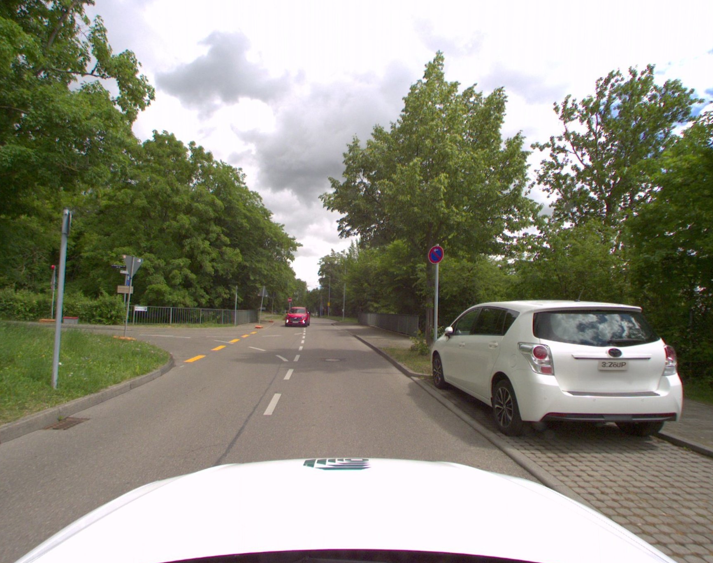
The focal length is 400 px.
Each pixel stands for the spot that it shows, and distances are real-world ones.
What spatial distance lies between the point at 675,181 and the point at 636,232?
1305mm

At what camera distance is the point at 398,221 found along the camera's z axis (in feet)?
38.3

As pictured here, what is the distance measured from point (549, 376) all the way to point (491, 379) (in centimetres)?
100

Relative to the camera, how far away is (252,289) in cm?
3843

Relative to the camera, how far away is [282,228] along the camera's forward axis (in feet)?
125

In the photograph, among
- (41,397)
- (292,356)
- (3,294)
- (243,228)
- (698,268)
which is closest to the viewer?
(41,397)

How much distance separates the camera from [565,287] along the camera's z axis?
12809 millimetres

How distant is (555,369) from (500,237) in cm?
745

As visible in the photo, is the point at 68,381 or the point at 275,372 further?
the point at 275,372

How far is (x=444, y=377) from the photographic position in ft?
23.7

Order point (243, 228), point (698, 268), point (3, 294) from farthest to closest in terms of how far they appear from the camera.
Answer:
point (243, 228) > point (3, 294) > point (698, 268)

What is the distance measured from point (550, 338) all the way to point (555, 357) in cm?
20

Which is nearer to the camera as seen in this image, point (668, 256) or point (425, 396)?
point (425, 396)

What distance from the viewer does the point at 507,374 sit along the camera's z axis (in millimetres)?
4705

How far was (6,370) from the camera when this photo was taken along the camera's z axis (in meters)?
6.01

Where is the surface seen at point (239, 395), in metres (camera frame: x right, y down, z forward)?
(-2.12, 2.02, 6.92)

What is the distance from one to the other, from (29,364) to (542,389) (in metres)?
7.31

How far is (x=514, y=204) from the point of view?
34.9 ft

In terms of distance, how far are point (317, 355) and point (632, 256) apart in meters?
8.61

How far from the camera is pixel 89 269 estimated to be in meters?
29.8

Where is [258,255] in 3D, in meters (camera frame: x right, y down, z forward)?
(-8.37, -2.13, 33.54)

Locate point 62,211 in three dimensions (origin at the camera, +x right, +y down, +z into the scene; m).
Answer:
(-4.62, -1.09, 6.05)
